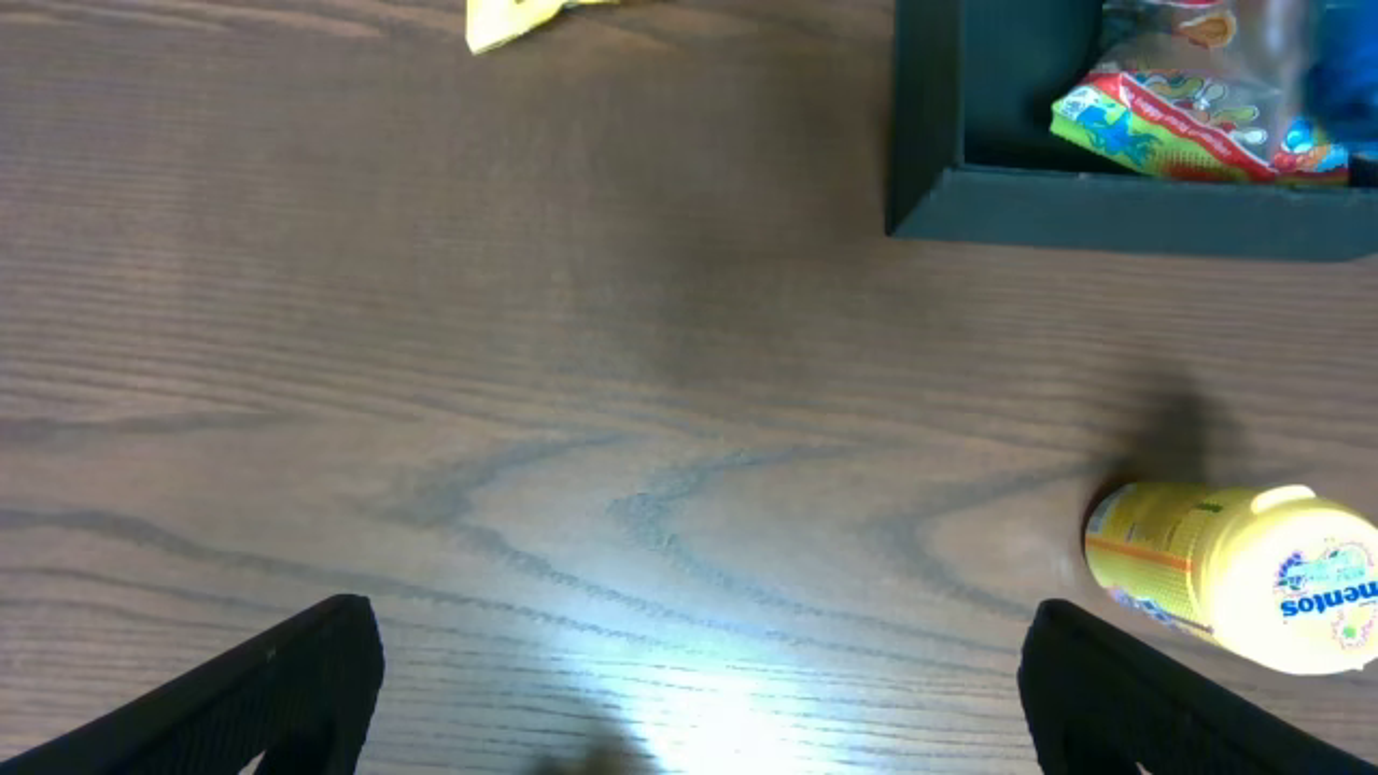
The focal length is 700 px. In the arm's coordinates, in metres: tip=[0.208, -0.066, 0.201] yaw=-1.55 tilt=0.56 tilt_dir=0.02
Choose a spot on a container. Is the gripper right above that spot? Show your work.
Container: at (1241, 562)
Going straight down, the gripper lands at: (690, 514)
Error right in the picture ≈ 0.171 m
Error up in the picture ≈ -0.008 m
Picture right, in the arm's axes = (cos(yaw), sin(yaw)) = (cos(-1.55), sin(-1.55)) = (0.021, -1.000)
Picture up, in the arm's axes = (-sin(yaw), cos(yaw)) = (1.000, 0.021)
Move = error right × picture right + error up × picture up = 0.171 × (0.021, -1.000) + (-0.008) × (1.000, 0.021) = (-0.004, -0.171) m
New position = tip + move = (0.208, -0.066) + (-0.004, -0.171) = (0.204, -0.237) m
Distance to move = √((-0.004)² + (-0.171)²) = 0.171 m
Lined up (within 0.02 m)? 0.171 ≥ 0.02, so no
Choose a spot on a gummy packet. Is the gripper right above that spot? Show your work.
Gummy packet: at (1185, 108)
Going straight down, the gripper lands at: (690, 514)
Error right in the picture ≈ 0.193 m
Error up in the picture ≈ 0.161 m
Picture right, in the arm's axes = (cos(yaw), sin(yaw)) = (cos(-1.55), sin(-1.55)) = (0.021, -1.000)
Picture up, in the arm's axes = (-sin(yaw), cos(yaw)) = (1.000, 0.021)
Move = error right × picture right + error up × picture up = 0.193 × (0.021, -1.000) + 0.161 × (1.000, 0.021) = (0.165, -0.190) m
New position = tip + move = (0.208, -0.066) + (0.165, -0.190) = (0.373, -0.256) m
Distance to move = √(0.165² + (-0.190)²) = 0.252 m
Lined up (within 0.02 m)? 0.252 ≥ 0.02, so no
